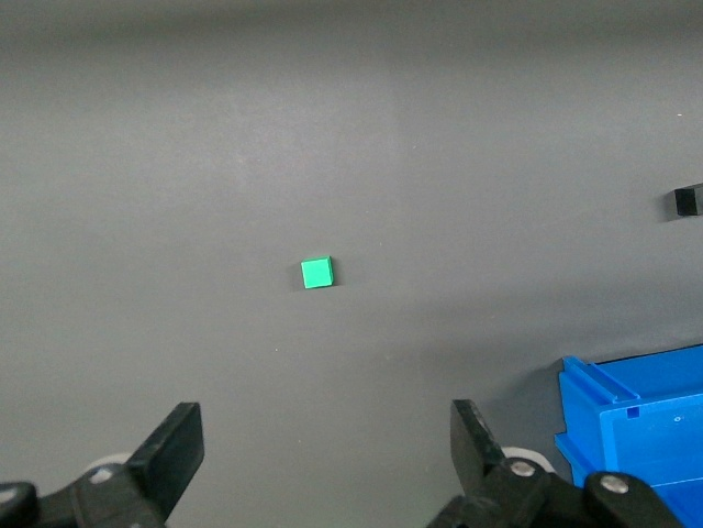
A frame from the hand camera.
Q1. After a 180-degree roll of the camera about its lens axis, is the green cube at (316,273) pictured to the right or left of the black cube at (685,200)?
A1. right

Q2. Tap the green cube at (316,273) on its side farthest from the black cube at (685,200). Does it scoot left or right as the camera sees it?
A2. right

